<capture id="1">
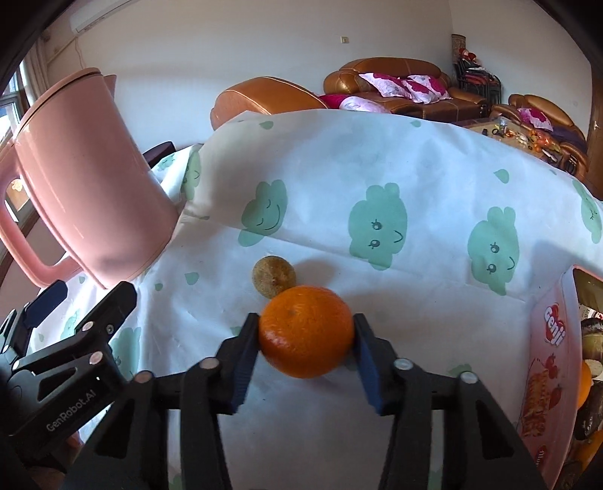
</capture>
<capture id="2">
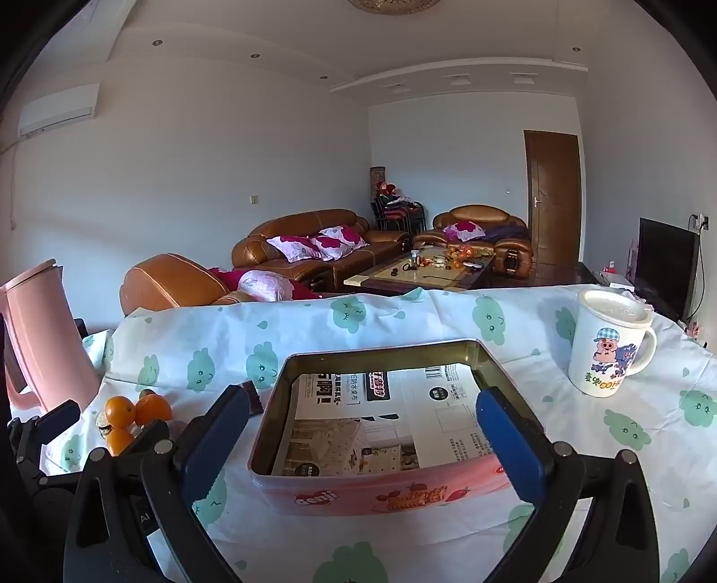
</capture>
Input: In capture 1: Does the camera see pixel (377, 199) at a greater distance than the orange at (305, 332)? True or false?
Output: True
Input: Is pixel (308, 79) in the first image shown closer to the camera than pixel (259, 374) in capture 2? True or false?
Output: False
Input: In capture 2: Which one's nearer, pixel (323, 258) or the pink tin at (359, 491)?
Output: pink tin at (359, 491)
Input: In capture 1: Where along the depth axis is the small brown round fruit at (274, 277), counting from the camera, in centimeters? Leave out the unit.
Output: 13.1
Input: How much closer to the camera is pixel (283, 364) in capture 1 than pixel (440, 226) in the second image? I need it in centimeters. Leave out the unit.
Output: 366.2
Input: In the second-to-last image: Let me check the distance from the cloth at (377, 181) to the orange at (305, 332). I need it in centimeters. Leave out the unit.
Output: 12.1
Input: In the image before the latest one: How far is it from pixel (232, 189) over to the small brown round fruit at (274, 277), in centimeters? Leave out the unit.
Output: 12.0
